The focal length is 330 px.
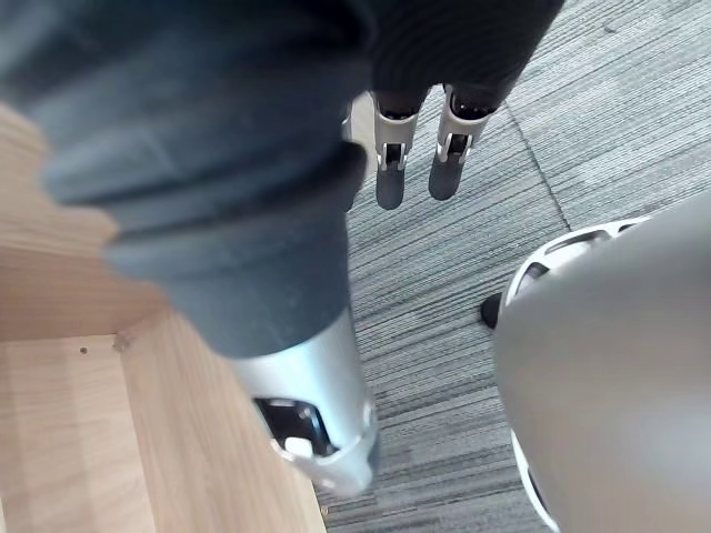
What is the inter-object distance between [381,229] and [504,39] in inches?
22.89

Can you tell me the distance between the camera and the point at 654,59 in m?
0.500

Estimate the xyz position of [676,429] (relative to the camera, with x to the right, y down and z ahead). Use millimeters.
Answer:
(88, 40, 89)

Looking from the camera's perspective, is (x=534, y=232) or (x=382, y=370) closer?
(x=534, y=232)

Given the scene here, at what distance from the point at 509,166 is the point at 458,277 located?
0.203 metres

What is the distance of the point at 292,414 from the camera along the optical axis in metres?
0.070

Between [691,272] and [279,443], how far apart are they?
0.118 metres

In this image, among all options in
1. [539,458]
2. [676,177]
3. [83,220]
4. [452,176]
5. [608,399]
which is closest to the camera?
[608,399]

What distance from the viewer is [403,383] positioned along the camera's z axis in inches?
23.90

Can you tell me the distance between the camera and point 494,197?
1.881 feet

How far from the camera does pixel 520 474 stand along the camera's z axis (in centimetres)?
52.9

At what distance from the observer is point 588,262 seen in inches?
4.79

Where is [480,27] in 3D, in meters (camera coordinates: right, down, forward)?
(0.024, -0.045, 0.060)

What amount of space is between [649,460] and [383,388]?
0.548 metres

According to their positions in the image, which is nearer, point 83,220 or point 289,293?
point 289,293

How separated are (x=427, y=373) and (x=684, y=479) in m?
0.522

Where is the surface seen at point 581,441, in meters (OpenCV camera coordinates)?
(0.077, 0.053, 0.111)

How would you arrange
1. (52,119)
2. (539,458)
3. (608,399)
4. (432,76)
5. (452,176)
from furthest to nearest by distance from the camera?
(452,176) → (539,458) → (608,399) → (432,76) → (52,119)

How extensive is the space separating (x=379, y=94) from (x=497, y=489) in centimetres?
62.2

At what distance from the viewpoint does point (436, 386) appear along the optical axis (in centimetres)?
58.6

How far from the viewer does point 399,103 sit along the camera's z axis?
0.423 ft

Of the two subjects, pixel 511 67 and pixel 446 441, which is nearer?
pixel 511 67

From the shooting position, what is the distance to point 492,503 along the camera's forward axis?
539mm
